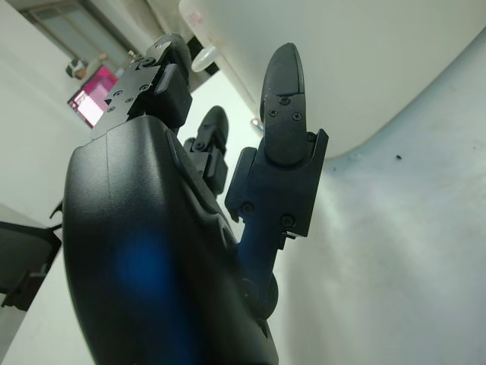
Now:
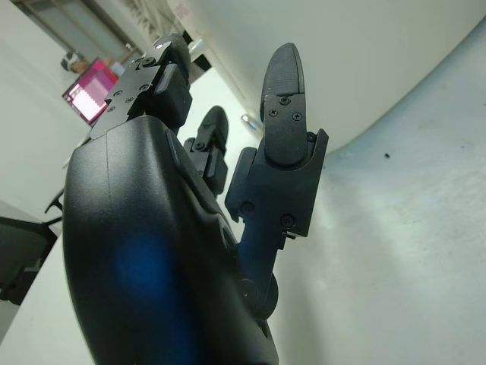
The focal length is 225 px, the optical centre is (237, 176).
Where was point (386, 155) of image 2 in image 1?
[398, 157]
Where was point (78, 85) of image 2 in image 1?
[83, 92]
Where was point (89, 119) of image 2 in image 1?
[93, 125]
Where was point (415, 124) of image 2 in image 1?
[425, 126]
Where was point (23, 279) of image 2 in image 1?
[29, 284]
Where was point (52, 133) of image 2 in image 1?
[56, 139]
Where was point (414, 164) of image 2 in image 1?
[425, 165]
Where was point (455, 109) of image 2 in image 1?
[464, 111]
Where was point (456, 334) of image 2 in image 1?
[472, 331]
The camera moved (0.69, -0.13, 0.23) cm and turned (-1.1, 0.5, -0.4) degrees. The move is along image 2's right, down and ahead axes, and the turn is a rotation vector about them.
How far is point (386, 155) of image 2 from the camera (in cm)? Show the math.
Match in image 1: (398, 157)
Lens distortion: small
Corrected for the turn = (398, 157) rotated by (1.1, -0.5, 0.4) degrees = (395, 154)
Parallax in x = 395 - 386 = 9 px, too small to triangulate
Depth ≈ 14.7 cm
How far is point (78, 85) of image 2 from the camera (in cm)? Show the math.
Match in image 1: (83, 92)
Lens distortion: small
Corrected for the turn = (83, 92) rotated by (1.1, -0.5, 0.4) degrees = (80, 85)
Parallax in x = 80 - 78 = 2 px, too small to triangulate
Depth ≈ 103.3 cm
